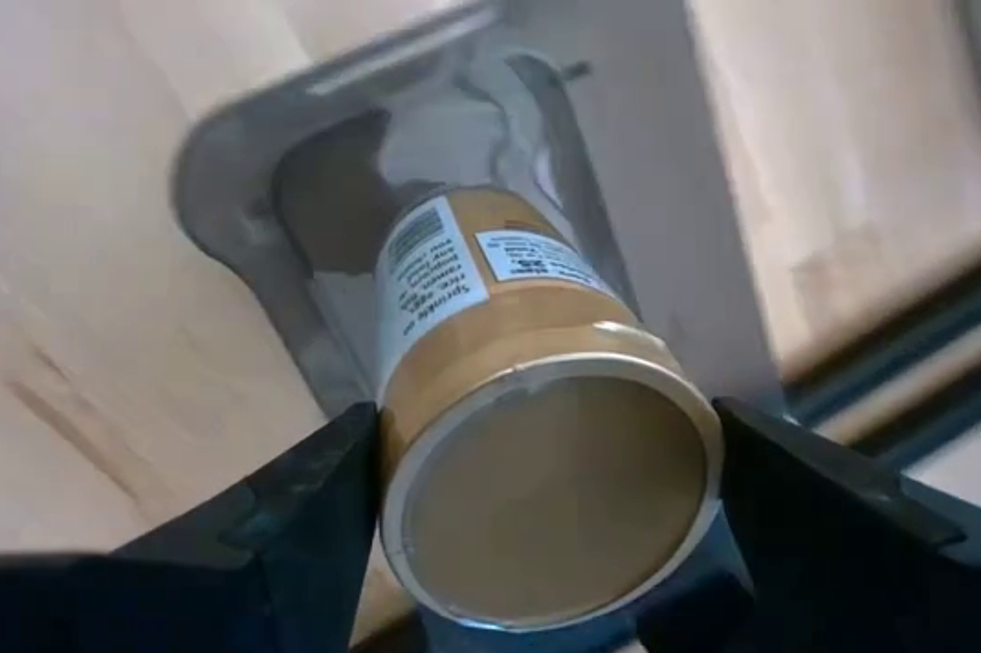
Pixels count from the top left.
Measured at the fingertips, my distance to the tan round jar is 1.7 centimetres.
